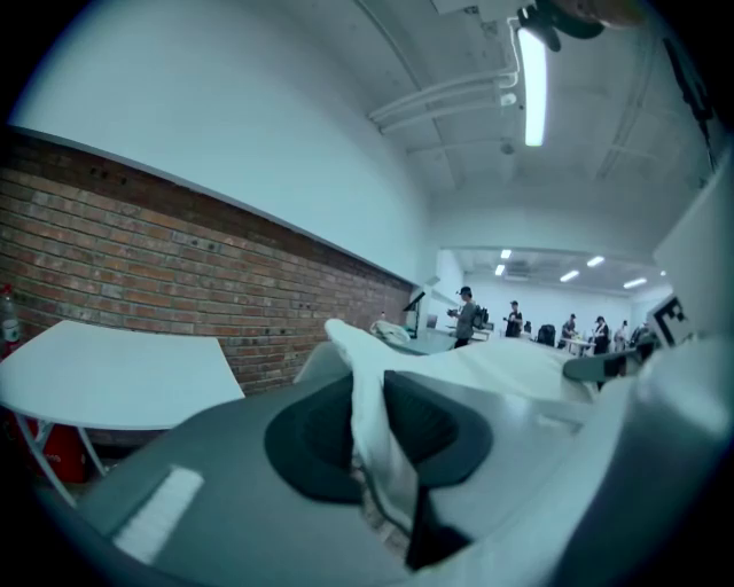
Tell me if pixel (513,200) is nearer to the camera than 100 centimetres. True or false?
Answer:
false
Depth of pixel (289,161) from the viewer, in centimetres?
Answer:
Looks like 79.7 centimetres.
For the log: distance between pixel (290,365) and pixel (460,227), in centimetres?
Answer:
approx 286.9 centimetres
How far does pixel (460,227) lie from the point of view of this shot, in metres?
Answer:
Somewhere near 2.492 metres.
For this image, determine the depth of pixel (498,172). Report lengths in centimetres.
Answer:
It's about 204.2 centimetres away.
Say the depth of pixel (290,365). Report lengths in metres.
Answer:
1.099 metres from the camera.
